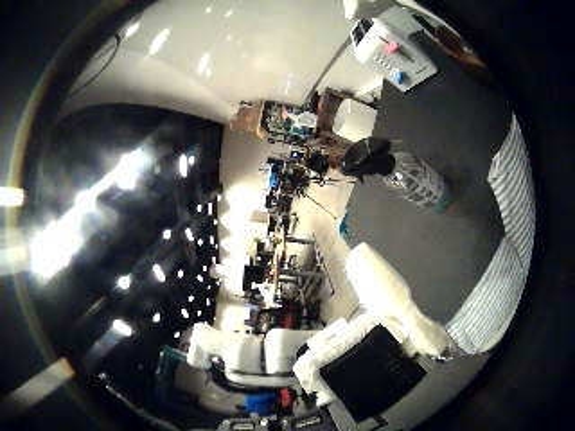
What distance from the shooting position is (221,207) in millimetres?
5870

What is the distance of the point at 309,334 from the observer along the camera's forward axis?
307mm

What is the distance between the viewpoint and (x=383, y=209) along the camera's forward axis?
1.112 feet

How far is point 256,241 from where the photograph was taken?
229.26 inches

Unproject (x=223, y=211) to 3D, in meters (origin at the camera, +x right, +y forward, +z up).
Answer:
(-2.879, 5.907, 0.074)

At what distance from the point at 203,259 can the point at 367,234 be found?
21.420 ft

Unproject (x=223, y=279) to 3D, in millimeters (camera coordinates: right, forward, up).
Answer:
(-3264, 6255, -3466)

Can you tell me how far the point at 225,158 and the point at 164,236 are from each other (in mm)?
3809

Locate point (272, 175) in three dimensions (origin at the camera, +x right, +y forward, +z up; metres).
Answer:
(-0.512, 4.750, 1.341)

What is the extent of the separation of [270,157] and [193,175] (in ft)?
9.442

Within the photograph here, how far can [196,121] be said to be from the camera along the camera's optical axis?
325.3 centimetres

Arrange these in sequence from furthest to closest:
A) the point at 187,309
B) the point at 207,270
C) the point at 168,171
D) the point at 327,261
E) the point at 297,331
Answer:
the point at 207,270 → the point at 187,309 → the point at 168,171 → the point at 327,261 → the point at 297,331

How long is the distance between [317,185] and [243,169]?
11.256 feet

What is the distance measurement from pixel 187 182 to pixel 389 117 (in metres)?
4.906

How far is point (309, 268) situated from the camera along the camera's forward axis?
8.952 feet

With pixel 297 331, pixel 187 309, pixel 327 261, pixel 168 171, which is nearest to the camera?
pixel 297 331

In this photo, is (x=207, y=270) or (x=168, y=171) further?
(x=207, y=270)

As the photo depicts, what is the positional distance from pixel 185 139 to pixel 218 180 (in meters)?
2.559

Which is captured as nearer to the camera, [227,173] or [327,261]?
[327,261]

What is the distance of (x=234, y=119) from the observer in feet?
5.619

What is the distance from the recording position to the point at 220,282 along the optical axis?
20.631 feet

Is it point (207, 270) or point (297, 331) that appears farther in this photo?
point (207, 270)

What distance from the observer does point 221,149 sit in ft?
16.825
